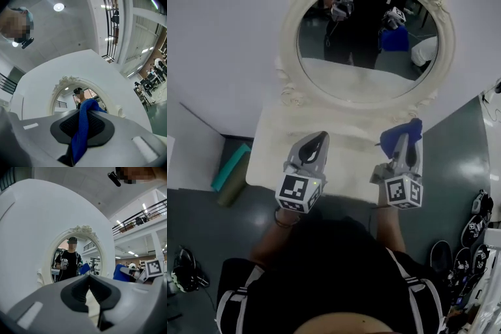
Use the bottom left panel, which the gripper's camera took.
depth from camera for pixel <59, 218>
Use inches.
~14.7 inches
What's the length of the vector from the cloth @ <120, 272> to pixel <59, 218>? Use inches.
~23.4 inches
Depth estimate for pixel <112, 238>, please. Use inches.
~27.1 inches
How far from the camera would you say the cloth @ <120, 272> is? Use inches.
~7.6 inches
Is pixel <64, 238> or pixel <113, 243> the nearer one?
pixel <64, 238>
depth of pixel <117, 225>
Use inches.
~97.7 inches
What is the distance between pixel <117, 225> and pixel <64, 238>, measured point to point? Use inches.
~137.0 inches
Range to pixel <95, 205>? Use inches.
~118.8 inches
